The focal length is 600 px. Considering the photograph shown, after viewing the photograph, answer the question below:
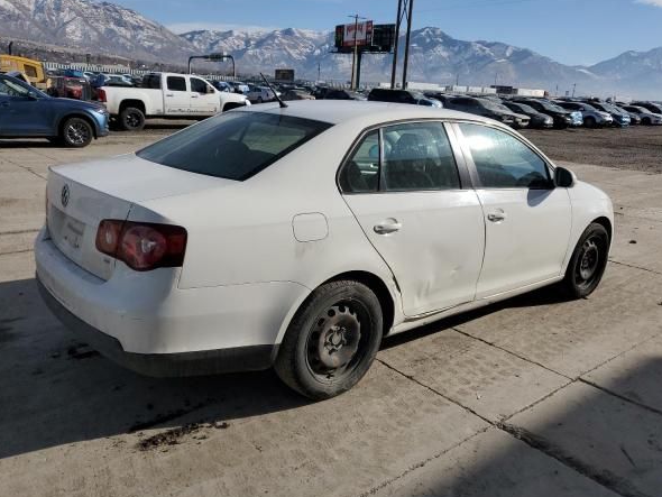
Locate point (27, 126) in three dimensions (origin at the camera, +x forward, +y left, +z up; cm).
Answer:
(1201, 605, 244)

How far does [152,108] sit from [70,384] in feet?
55.8

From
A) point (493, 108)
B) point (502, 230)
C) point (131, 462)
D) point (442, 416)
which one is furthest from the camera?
point (493, 108)

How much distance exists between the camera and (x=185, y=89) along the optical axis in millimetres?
19631

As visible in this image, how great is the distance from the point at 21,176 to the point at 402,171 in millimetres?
7706

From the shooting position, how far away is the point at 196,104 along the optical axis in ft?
65.0

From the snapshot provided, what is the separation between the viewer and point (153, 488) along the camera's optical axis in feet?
8.39

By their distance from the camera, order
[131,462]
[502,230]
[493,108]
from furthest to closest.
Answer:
[493,108], [502,230], [131,462]

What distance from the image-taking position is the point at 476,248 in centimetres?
379

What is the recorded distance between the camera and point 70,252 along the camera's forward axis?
305 cm

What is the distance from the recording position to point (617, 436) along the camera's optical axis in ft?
10.2

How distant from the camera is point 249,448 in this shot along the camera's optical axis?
113 inches

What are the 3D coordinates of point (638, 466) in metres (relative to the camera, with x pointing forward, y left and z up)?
(2.87, -1.47, -1.04)

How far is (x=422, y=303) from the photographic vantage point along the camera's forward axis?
361 centimetres

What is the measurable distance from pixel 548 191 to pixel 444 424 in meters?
2.07

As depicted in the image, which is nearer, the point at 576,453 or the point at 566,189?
the point at 576,453

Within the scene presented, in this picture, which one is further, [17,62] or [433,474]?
[17,62]

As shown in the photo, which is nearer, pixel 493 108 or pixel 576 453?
pixel 576 453

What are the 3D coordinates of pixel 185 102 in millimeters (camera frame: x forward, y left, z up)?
(19603, 4731, 4751)

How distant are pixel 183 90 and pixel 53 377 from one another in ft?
57.4

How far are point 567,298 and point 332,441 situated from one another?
2941 mm

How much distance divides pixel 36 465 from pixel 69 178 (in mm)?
1397

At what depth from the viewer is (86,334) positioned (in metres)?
2.83
